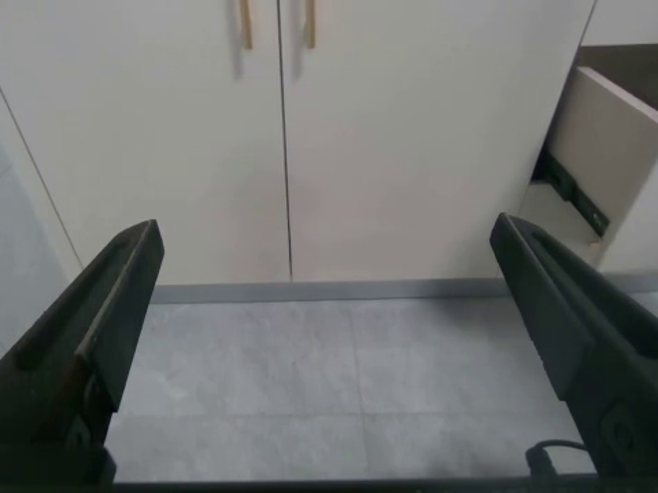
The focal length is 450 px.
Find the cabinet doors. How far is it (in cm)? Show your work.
Pixel: (269, 123)
Endpoints: (25, 143), (282, 136)
Size in pixels = sqrt((282 - 25)**2 + (143 - 136)**2) = 257 px
True size ~ 39.0 cm
Distance = focal length * true size / size in pixels = 450 * 39.0 / 257 = 68.3 cm
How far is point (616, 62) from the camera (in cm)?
60.7
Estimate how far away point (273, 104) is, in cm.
63.4
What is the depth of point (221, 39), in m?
0.573
